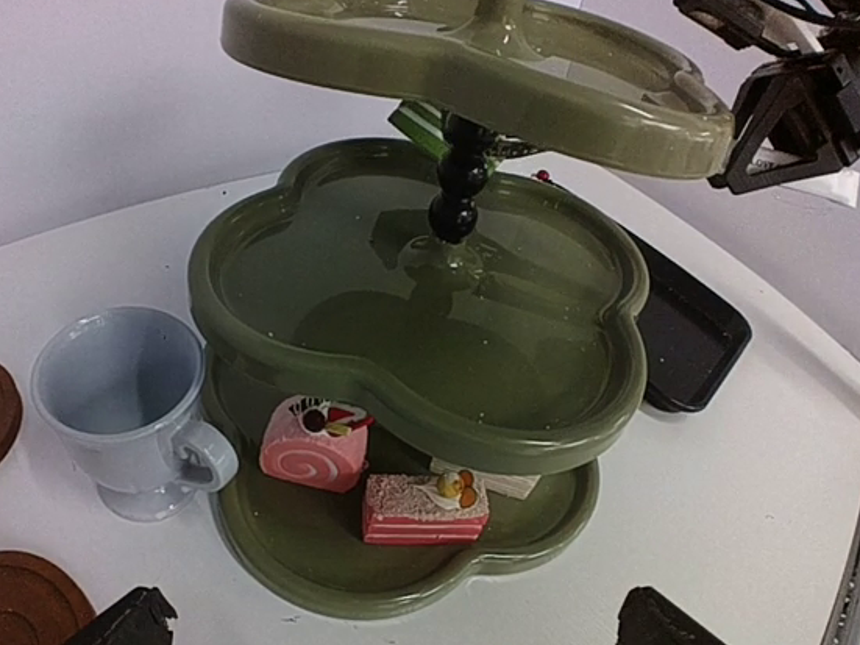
### Would shifting the black beaded post at (462, 172) a little to the right in the picture bring it closer to the pink roll cake at (323, 461) there?
no

### In the camera's view, which way would the pink roll cake at (323, 461) need to slide to line up with the black beaded post at (462, 172): left or right?
right

